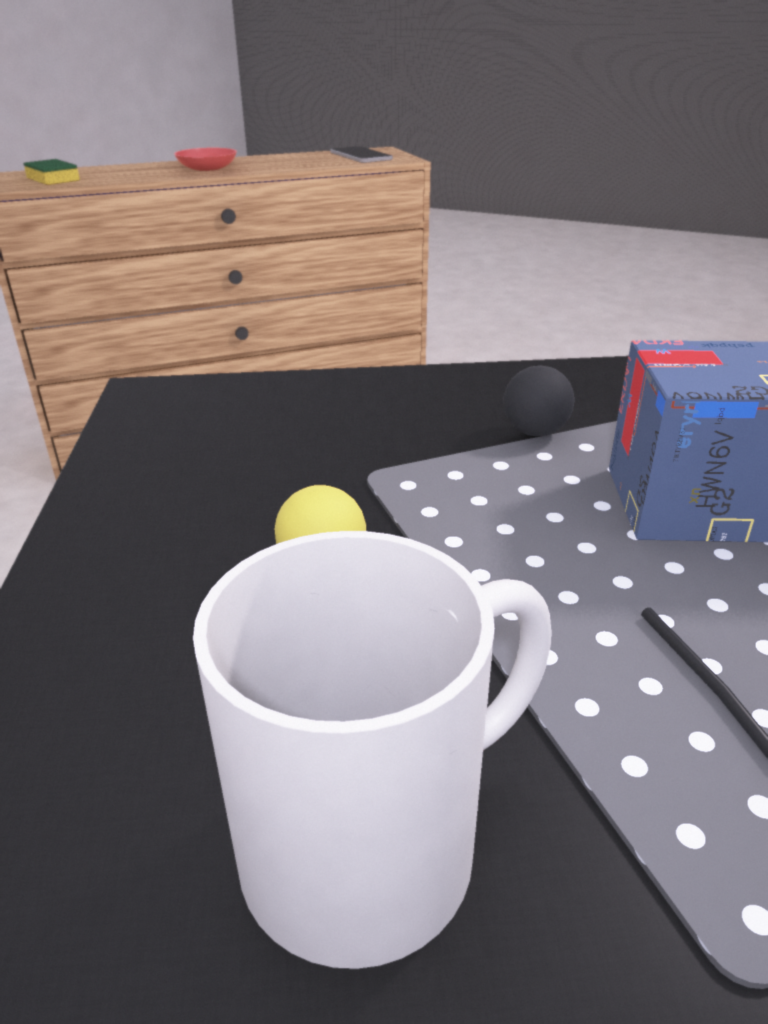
<question>I want to know how far the mug seen at x=368, y=792 is from the camera. A rough figure will do.</question>
<answer>175 mm</answer>
<question>Is the distance from the camera to the ball seen at x=538, y=400 smaller than the distance from the camera to the spot at x=383, y=659?</question>
<answer>No</answer>
<question>Tell me the distance between the mug seen at x=368, y=792 and the spot at x=494, y=251. A rough figure will do.</question>
<answer>3219 mm</answer>
<question>Please identify which of the spot at x=433, y=650 and the spot at x=494, y=251 is nearest the camera.</question>
<answer>The spot at x=433, y=650</answer>
